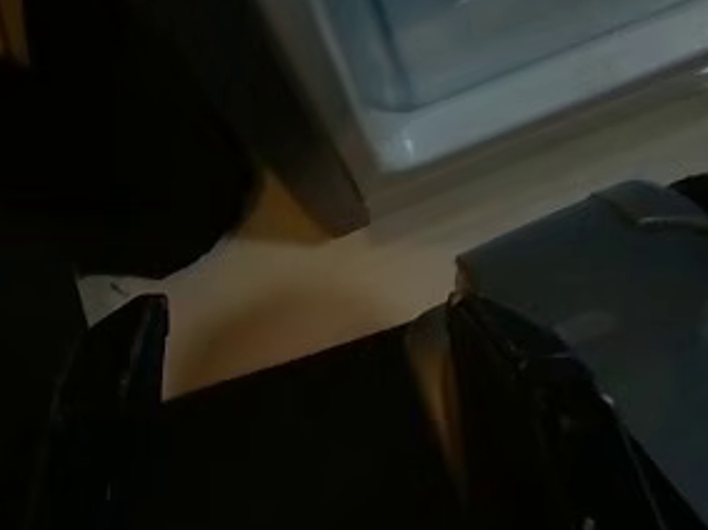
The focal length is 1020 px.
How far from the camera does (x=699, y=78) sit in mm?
462

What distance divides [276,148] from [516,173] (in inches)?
7.56

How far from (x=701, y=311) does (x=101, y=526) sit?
0.381ft

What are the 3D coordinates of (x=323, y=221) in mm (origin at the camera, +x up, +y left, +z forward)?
(20, 15, 473)

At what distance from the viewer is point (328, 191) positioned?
422 mm

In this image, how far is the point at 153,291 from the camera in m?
0.53

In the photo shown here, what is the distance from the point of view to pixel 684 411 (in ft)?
0.49

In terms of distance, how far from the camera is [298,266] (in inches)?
20.61

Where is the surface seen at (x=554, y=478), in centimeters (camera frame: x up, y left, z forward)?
(-1.7, -1.6, 8.4)

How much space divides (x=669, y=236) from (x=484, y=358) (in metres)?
0.10

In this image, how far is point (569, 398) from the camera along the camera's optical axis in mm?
92

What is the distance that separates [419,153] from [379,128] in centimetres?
3.8

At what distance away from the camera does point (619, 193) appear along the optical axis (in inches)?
8.16

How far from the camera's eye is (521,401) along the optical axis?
94 millimetres

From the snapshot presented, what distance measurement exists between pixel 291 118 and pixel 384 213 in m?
0.19

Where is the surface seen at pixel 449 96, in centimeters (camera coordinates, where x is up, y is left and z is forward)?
(7.0, -3.9, 42.8)

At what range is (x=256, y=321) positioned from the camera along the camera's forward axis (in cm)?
52.2

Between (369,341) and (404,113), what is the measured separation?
0.440ft
